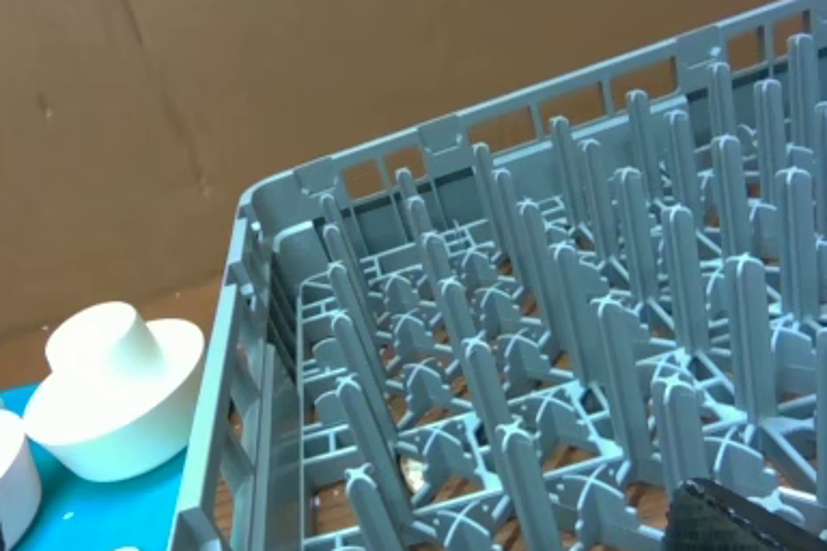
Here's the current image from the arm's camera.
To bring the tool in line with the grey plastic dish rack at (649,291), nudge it right.
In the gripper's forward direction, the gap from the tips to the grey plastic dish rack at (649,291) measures 26.7 cm.
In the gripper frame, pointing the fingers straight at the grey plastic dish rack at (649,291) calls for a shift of 17.2 cm to the right and 10.3 cm down.
